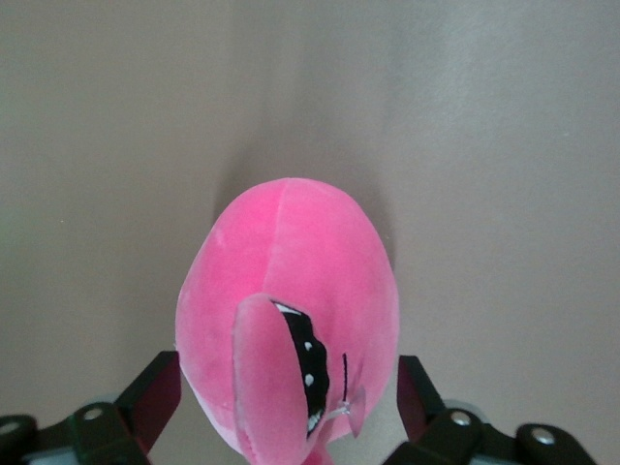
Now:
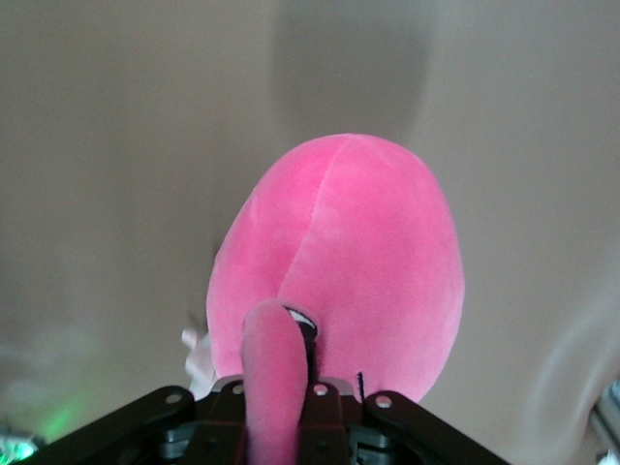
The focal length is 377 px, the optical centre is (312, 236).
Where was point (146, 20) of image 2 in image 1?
[149, 346]
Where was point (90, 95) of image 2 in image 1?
[73, 408]
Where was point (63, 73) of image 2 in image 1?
[46, 382]
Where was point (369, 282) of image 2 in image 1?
moved
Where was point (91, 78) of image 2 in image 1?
[77, 392]
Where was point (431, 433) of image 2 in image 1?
on the gripper
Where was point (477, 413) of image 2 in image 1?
out of view
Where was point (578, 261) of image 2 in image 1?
out of view
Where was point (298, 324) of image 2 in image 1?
moved
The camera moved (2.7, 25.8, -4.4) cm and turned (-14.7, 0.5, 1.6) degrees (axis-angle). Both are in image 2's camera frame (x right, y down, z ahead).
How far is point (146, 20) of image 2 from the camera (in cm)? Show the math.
Match in image 1: (149, 346)
Lens distortion: small
Corrected for the turn = (149, 346) rotated by (14.7, -0.5, -1.6) degrees = (154, 251)
Shift in y = 251 - 20 = 231 px
Pixels from centre = 251 - 236 = 15 px
Depth = (focal length × move down - pixels from centre × move ahead) / shift = (377 × 25.8 - 15 × (-4.4)) / 231 = (9726.6 - (-66)) / 231 = 9792.6 / 231 = 42.4 cm
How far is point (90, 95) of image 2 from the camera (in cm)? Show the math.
Match in image 1: (73, 408)
Lens distortion: small
Corrected for the turn = (73, 408) rotated by (14.7, -0.5, -1.6) degrees = (91, 308)
Shift in y = 308 - 95 = 213 px
Pixels from centre = 308 - 236 = 72 px
Depth = (focal length × move down - pixels from centre × move ahead) / shift = (377 × 25.8 - 72 × (-4.4)) / 213 = (9726.6 - (-316.8)) / 213 = 10043.4 / 213 = 47.2 cm
